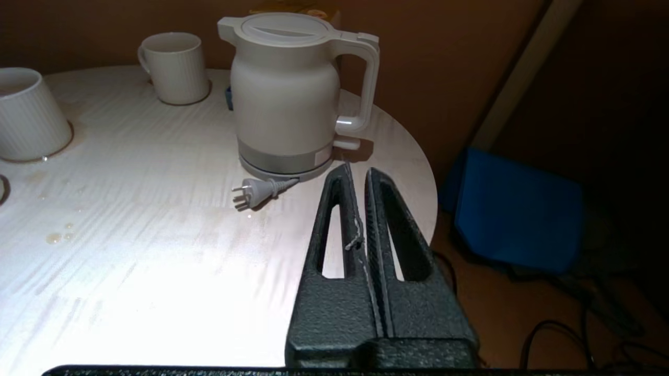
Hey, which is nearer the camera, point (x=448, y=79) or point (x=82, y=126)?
Closer: point (x=82, y=126)
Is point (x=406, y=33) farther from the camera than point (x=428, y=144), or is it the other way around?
That's point (x=428, y=144).
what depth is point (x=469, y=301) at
Maybe 672 mm.
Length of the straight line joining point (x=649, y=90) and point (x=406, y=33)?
Looks like 419 mm.
